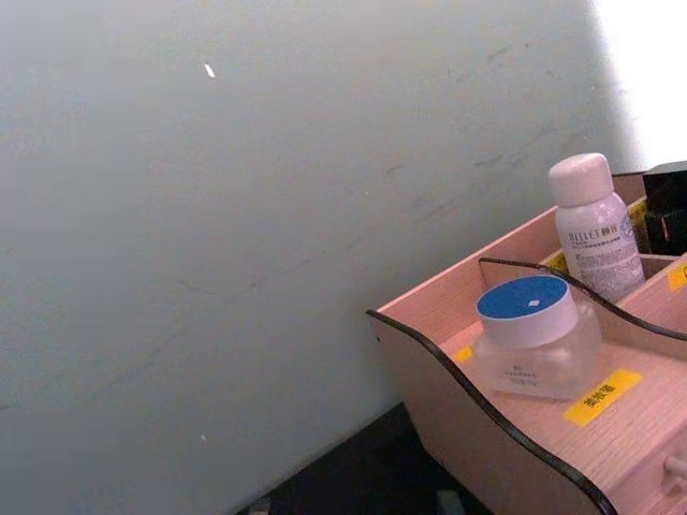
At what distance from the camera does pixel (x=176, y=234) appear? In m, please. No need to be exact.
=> roughly 0.34 m
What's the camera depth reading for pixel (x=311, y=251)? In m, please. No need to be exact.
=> roughly 0.38 m
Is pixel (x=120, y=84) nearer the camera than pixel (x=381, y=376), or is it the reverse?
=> pixel (x=120, y=84)
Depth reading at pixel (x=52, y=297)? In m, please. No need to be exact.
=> roughly 0.32 m
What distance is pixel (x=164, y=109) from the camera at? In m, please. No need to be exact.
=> roughly 0.32 m
